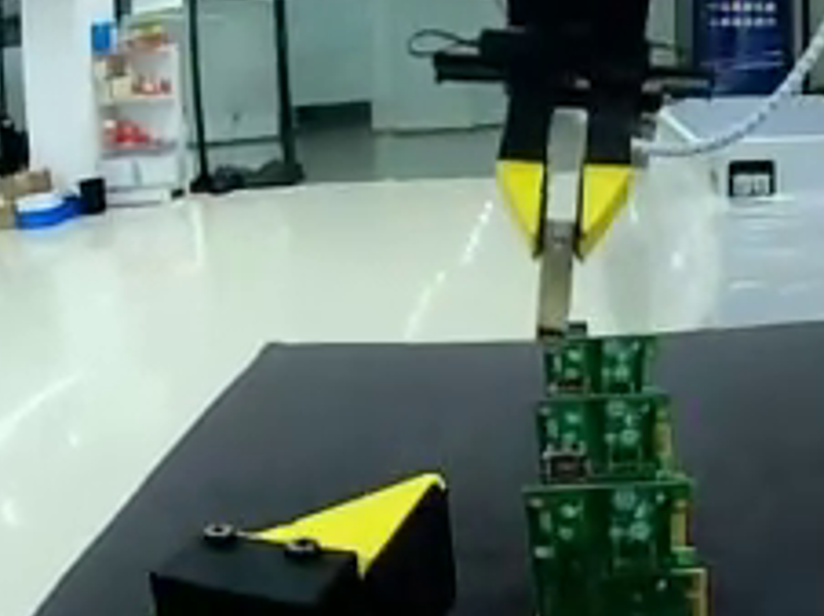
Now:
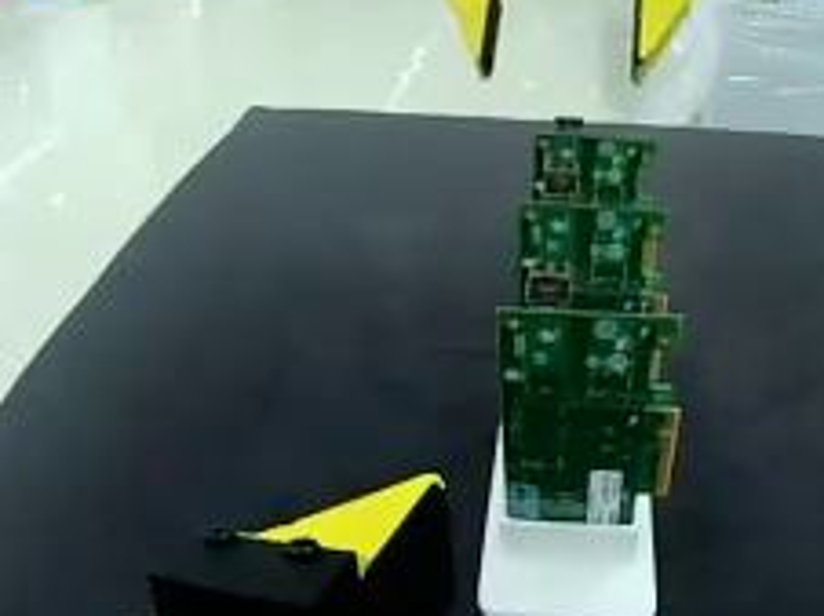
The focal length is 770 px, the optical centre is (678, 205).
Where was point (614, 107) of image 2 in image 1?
[623, 324]
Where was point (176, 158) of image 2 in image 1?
[194, 401]
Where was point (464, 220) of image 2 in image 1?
[486, 436]
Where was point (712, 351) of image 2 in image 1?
[735, 526]
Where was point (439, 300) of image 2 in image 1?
[468, 509]
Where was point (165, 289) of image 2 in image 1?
[199, 508]
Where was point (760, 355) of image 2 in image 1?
[785, 527]
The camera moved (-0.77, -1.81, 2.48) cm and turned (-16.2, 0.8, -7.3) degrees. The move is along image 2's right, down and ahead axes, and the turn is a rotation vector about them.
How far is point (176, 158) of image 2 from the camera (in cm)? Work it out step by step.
In image 1: (194, 401)
Lens distortion: too large to triangulate
Depth by eye ≈ 212.5 cm
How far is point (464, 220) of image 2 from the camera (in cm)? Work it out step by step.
In image 1: (486, 436)
Lens distortion: too large to triangulate
Depth by eye ≈ 59.8 cm
